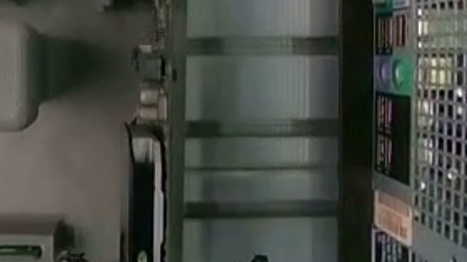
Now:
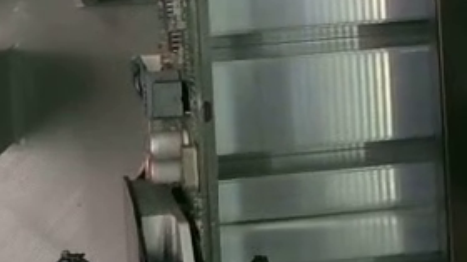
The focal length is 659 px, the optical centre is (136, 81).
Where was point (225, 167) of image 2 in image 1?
[192, 129]
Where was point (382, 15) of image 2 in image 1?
[306, 32]
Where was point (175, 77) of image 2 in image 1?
[158, 56]
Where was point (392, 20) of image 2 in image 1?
[313, 36]
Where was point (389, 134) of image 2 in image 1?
[306, 114]
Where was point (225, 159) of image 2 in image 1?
[192, 124]
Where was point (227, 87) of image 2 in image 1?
[196, 74]
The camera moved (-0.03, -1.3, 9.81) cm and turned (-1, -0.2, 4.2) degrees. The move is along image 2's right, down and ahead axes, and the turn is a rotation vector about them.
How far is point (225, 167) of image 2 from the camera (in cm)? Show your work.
In image 1: (192, 129)
Lens distortion: small
With the camera's turn undone = (192, 129) rotated by (1, 0.2, -4.2) degrees = (197, 113)
Parallax in y = 113 − 167 = -54 px
Pixels from centre = 113 − 81 = 32 px
Depth = (focal length × move down − pixels from centre × move ahead) ÷ parallax = (659 × (-1.3) − 32 × 9.81) ÷ (-54) = (-856.7 − 313.92) ÷ (-54) = -1170.62 ÷ (-54) = 21.7 cm
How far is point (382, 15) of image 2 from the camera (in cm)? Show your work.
In image 1: (306, 32)
Lens distortion: small
With the camera's turn undone = (306, 32) rotated by (1, 0.2, -4.2) degrees = (304, 8)
Parallax in x = 304 − 382 = -78 px
Pixels from centre = 304 − 136 = 168 px
Depth = (focal length × move right − pixels from centre × move ahead) ÷ parallax = (659 × (-0.03) − 168 × 9.81) ÷ (-78) = (-19.77 − 1648.08) ÷ (-78) = -1667.85 ÷ (-78) = 21.4 cm
